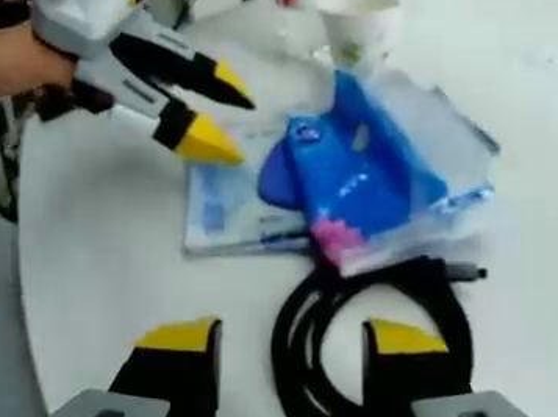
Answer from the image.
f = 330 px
Q1. Is point x=94, y=147 less than 5 inches from the camera?
A1. no

Q2. Is point x=550, y=81 less than 22 inches from the camera?
A2. yes

Q3. Is point x=61, y=108 less than 30 inches from the camera?
A3. yes

Q4. Is point x=352, y=27 less than 6.6 inches from the camera?
A4. no

